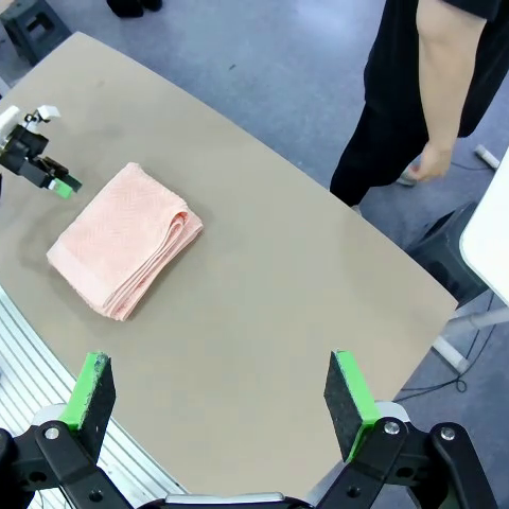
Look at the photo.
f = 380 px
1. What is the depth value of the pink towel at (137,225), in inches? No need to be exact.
roughly 27 inches
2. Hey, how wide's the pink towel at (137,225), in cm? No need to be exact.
roughly 25 centimeters
